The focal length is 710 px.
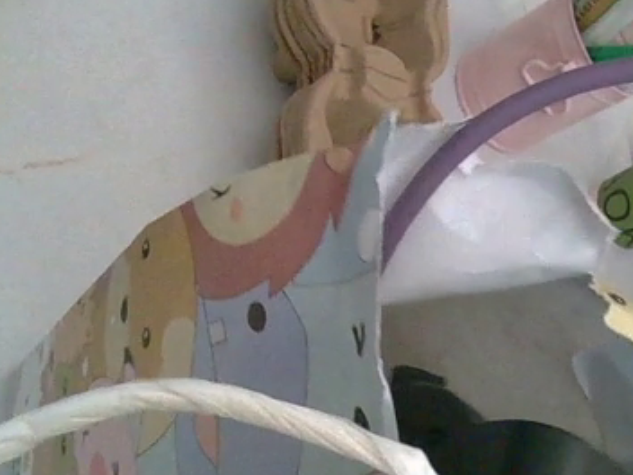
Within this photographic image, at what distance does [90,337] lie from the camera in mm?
226

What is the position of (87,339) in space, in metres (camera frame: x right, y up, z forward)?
(-0.070, -0.032, 0.229)

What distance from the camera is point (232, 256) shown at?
15.0 centimetres

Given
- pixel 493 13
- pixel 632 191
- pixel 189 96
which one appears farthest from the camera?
pixel 493 13

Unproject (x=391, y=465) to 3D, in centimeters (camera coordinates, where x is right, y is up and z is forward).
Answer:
(1.0, -3.2, 9.7)

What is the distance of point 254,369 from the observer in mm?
145

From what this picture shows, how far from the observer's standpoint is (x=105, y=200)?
377mm

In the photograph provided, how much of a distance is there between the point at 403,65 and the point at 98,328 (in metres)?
0.262

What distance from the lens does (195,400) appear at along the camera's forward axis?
120 mm

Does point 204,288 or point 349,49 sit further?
point 349,49

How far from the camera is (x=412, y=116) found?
0.421 m

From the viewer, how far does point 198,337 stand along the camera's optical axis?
16.3cm

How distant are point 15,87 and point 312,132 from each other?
0.474 feet

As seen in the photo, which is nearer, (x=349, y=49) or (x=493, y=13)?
(x=349, y=49)

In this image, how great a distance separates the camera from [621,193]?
0.571m

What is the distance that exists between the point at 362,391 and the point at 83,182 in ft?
0.950

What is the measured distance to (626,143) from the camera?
2.209ft

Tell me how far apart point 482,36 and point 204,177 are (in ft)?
0.988

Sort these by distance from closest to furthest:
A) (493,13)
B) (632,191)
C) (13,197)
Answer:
(13,197), (632,191), (493,13)

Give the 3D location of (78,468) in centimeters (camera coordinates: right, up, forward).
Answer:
(-7.5, -7.3, 23.2)

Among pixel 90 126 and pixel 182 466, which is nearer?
pixel 182 466

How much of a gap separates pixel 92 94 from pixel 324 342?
303 millimetres

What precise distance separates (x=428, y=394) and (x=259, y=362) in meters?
0.034
